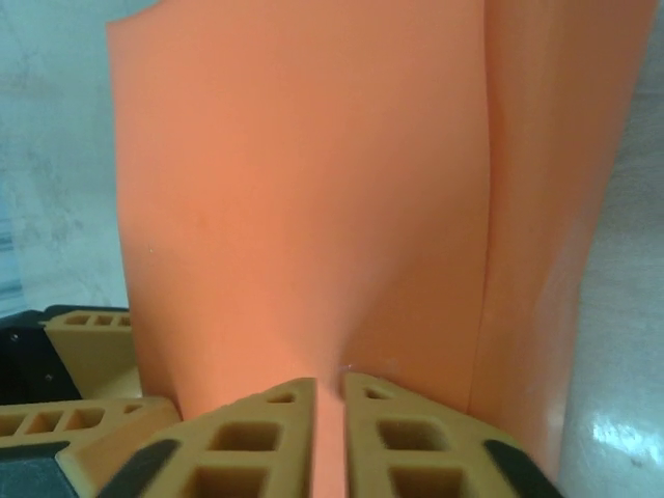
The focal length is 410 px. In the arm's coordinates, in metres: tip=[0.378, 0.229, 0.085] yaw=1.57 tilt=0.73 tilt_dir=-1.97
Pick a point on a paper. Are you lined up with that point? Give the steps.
Paper: at (312, 208)
Going straight down, the gripper lands at: (350, 382)
Offset right in the picture ≈ -0.013 m
Offset up in the picture ≈ 0.041 m
Picture right, in the arm's axes = (cos(yaw), sin(yaw)) = (cos(1.57), sin(1.57)) = (0.001, 1.000)
Picture up, in the arm's axes = (-sin(yaw), cos(yaw)) = (-1.000, 0.001)
Move = offset right × picture right + offset up × picture up = -0.013 × (0.001, 1.000) + 0.041 × (-1.000, 0.001) = (-0.041, -0.013) m
Target = tip + move = (0.378, 0.229) + (-0.041, -0.013) = (0.337, 0.216) m
Distance to move = √((-0.041)² + (-0.013)²) = 0.043 m
Lined up (within 0.02 m)? 0.043 ≥ 0.02, so no
